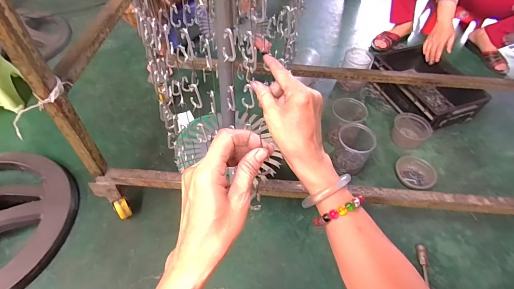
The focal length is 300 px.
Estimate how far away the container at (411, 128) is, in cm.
103.3
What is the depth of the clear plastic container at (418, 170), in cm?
90.0
